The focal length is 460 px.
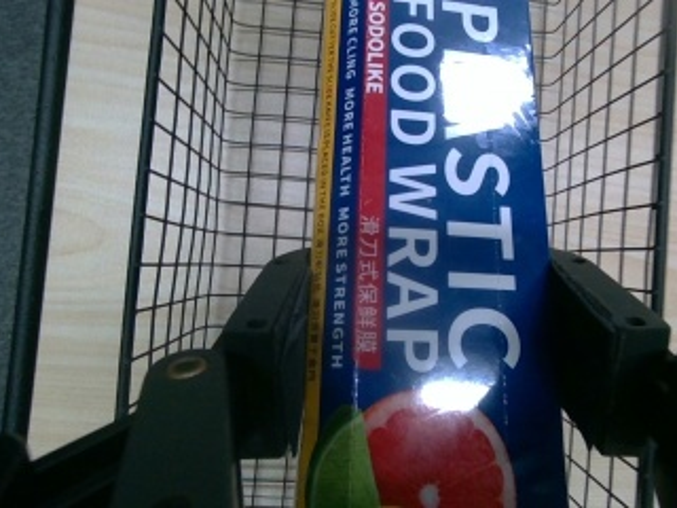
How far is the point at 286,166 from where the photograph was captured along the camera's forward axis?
0.203 meters

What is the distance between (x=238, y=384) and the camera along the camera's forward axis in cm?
7.4

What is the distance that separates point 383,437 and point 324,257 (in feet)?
0.110

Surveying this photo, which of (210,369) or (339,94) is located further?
(339,94)

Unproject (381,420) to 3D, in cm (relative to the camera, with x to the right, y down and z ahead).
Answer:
(0.7, 2.7, 7.5)

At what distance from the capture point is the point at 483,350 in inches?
3.18

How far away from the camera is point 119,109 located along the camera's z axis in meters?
0.204

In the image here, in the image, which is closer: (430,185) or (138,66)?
(430,185)

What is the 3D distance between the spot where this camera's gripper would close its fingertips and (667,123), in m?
0.089

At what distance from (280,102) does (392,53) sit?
0.380 ft

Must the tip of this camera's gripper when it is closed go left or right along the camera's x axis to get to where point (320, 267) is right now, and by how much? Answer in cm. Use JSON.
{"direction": "left", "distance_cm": 2.3}

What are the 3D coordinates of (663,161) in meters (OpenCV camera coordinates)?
(0.095, -0.027, 0.125)

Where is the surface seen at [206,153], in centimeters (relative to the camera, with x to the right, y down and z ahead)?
(-5.6, -4.3, 20.4)

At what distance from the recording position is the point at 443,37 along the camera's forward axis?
0.328 feet

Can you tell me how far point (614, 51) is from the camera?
0.204 metres

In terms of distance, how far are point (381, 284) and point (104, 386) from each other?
0.168 metres

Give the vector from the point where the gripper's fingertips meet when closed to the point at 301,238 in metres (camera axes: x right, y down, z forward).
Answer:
(-0.036, -0.014, 0.091)

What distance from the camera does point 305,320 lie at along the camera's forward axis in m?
0.086

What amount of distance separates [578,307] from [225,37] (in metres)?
0.186

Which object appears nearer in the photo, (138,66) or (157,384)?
(157,384)

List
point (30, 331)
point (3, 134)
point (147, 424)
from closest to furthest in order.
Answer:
1. point (147, 424)
2. point (30, 331)
3. point (3, 134)

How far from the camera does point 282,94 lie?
0.204 m

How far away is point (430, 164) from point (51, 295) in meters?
0.181

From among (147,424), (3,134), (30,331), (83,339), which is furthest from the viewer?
(3,134)

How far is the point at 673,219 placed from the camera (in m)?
0.204

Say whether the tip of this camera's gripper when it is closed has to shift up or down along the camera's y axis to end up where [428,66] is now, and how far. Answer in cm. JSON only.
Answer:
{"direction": "up", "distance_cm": 4.7}

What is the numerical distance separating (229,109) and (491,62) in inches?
5.25
